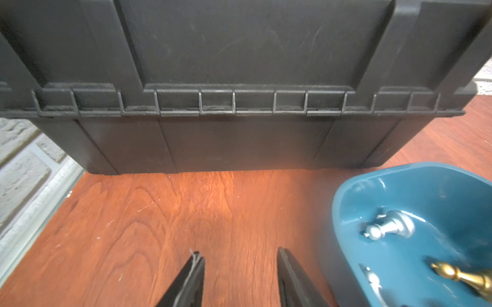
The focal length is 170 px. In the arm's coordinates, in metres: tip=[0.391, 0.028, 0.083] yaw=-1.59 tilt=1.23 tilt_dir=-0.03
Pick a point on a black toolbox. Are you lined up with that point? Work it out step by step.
Black toolbox: at (156, 85)
Where the gripper would land if lowered straight down: (240, 281)
Gap right in the picture ≈ -0.064 m
Gap up in the picture ≈ 0.092 m
Picture right, in the arm's axes = (cos(yaw), sin(yaw)) = (cos(-1.59), sin(-1.59)) = (-0.019, -1.000)
Picture up, in the arm's axes = (-sin(yaw), cos(yaw)) = (1.000, -0.019)
Move = gap right × picture right + gap up × picture up = -0.064 × (-0.019, -1.000) + 0.092 × (1.000, -0.019) = (0.093, 0.062) m
Target = tip + move = (0.391, 0.028) + (0.093, 0.062) = (0.484, 0.090) m
Distance to move = √(0.093² + 0.062²) = 0.112 m
Lined up (within 0.02 m)? 0.112 ≥ 0.02, so no
